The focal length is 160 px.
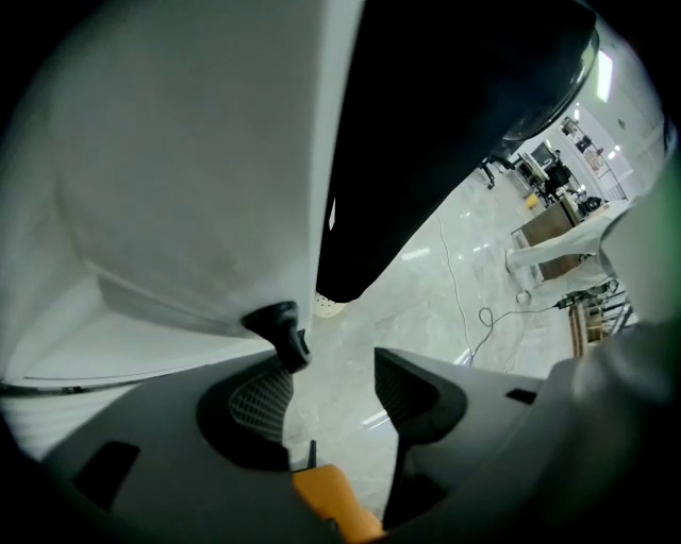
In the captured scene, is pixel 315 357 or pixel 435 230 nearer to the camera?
pixel 315 357

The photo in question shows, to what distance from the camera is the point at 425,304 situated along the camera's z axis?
69.0cm

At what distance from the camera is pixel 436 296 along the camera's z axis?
713mm

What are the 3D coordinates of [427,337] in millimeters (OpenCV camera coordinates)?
(414, 288, 642)

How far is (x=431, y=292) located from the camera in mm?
715

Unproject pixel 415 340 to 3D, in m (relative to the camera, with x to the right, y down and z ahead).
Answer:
(0.349, 0.292, 0.631)

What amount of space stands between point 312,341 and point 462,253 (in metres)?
0.97

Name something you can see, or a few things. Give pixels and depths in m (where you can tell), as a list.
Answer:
- white shoe (333, 305): 0.582 m
- thin cable (480, 315)
- pale marble floor (426, 287): 0.719 m
- black trouser leg (426, 129)

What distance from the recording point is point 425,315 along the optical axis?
673mm

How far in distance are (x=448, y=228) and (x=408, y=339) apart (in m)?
0.73

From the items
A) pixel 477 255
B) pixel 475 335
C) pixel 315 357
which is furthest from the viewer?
pixel 477 255

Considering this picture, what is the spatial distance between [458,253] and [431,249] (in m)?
0.20

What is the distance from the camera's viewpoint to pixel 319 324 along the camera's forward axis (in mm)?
596

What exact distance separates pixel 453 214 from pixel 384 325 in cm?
92.3

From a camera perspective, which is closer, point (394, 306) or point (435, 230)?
point (394, 306)

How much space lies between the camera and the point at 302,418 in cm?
46.8

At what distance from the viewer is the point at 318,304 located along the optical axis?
1.915ft

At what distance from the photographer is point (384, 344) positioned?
605mm
